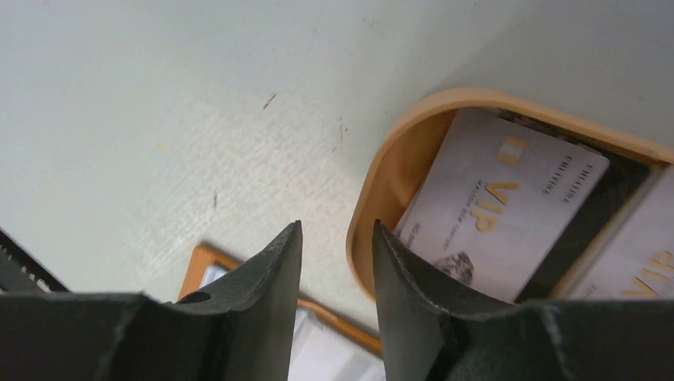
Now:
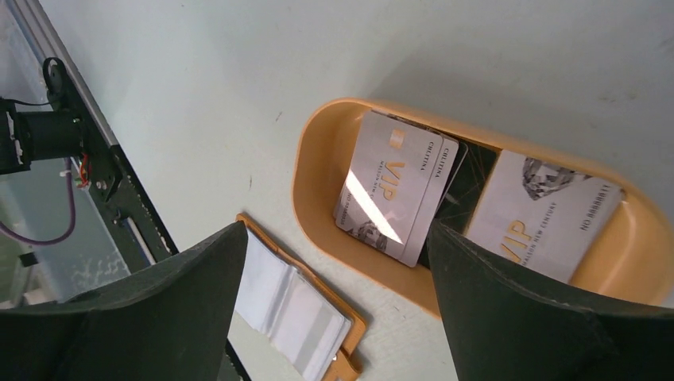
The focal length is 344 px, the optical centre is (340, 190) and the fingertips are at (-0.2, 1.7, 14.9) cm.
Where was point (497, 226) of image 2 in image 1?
[635, 258]
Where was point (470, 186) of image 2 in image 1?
[598, 215]
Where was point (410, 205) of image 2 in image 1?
[516, 238]
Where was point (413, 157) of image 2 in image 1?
[534, 176]
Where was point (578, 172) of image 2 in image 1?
out of view
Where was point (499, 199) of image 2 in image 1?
[646, 227]
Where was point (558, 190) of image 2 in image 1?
out of view
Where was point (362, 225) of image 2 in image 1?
[434, 262]
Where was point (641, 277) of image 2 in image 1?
out of view
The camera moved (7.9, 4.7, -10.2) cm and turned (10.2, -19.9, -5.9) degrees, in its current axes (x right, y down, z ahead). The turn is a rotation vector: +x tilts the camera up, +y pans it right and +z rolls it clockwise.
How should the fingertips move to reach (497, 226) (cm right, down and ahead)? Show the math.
Match in image 1: (635, 258)
Lens distortion: small
Without the rotation = (635, 258) rotated by (-10.2, 19.9, 5.9) degrees = (977, 446)
Parallax in x = 977 - 497 = 480 px
Pixels from centre = 977 - 340 = 637 px
Depth = (focal length * move right - pixels from centre * move ahead) / parallax = (344 * 7.9 - 637 * (-10.2)) / 480 = (2717.6 - (-6497.4)) / 480 = 9215 / 480 = 19.2 cm
Right of the camera = (x - centre x) * depth / focal length = (497 - 340) * 19.2 / 344 = 8.8 cm
Down from the camera = (y - centre y) * depth / focal length = (226 - 190) * 19.2 / 344 = 2.0 cm
Offset = (right, down, depth) - fingertips = (8.8, 2.0, 19.2) - (-0.2, 1.7, 14.9) = (9.0, 0.3, 4.3) cm
Between the fingers? no
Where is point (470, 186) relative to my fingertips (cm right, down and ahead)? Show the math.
Match in image 1: (598, 215)
Lens distortion: small
Without the rotation = (598, 215) rotated by (-10.2, 19.9, 5.9) degrees = (878, 355)
Parallax in x = 878 - 470 = 408 px
Pixels from centre = 878 - 340 = 538 px
Depth = (focal length * move right - pixels from centre * move ahead) / parallax = (344 * 7.9 - 538 * (-10.2)) / 408 = (2717.6 - (-5487.6)) / 408 = 8205.2 / 408 = 20.1 cm
Right of the camera = (x - centre x) * depth / focal length = (470 - 340) * 20.1 / 344 = 7.6 cm
Down from the camera = (y - centre y) * depth / focal length = (186 - 190) * 20.1 / 344 = -0.2 cm
Offset = (right, down, depth) - fingertips = (7.6, -0.2, 20.1) - (-0.2, 1.7, 14.9) = (7.8, -1.9, 5.2) cm
Between the fingers? no
